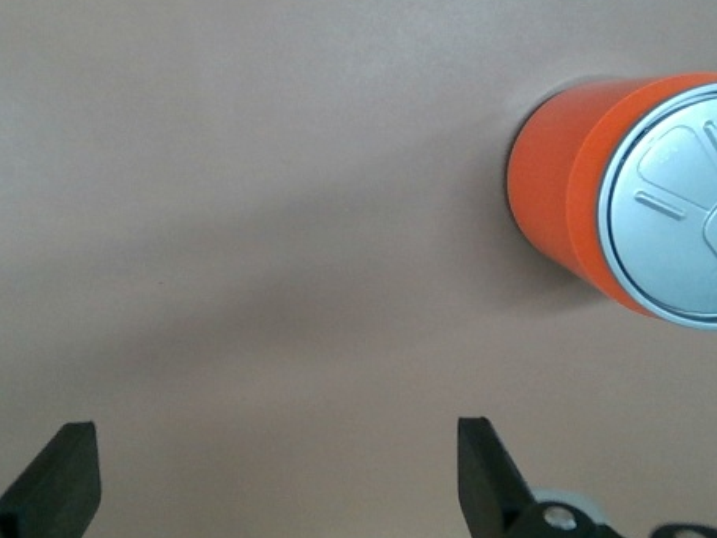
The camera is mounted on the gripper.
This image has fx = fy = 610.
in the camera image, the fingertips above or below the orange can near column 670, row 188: below
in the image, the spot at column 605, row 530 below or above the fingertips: below
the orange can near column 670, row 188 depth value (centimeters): 39.6
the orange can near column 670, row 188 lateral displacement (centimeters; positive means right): +24.3
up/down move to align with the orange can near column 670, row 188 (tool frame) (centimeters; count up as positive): +4.4
